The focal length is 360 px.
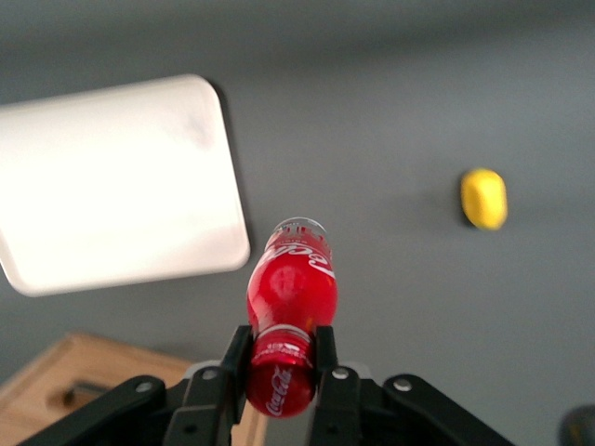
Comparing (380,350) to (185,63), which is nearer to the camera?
(185,63)

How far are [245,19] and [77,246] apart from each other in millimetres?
405

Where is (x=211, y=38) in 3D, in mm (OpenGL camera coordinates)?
(-115, 235, -452)

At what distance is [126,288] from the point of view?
554mm

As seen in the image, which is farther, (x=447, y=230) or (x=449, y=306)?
(x=449, y=306)

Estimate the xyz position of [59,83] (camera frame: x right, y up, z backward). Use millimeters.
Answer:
(-321, 186, -469)

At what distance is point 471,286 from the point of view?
544 mm

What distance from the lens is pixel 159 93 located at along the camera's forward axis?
0.471 meters

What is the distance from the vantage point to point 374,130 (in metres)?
0.481

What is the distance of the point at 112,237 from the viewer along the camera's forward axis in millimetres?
529

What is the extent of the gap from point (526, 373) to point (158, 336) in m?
0.608

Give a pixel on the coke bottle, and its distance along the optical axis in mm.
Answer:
(289, 311), 166 mm

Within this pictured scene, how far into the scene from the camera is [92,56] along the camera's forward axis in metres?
0.460

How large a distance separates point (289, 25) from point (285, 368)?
43.8 cm

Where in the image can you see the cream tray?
[112, 186]

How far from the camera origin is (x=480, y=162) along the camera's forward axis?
0.491m

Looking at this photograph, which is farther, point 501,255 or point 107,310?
point 107,310

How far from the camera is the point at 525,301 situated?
1.805 ft

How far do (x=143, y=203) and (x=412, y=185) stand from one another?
38.3 cm
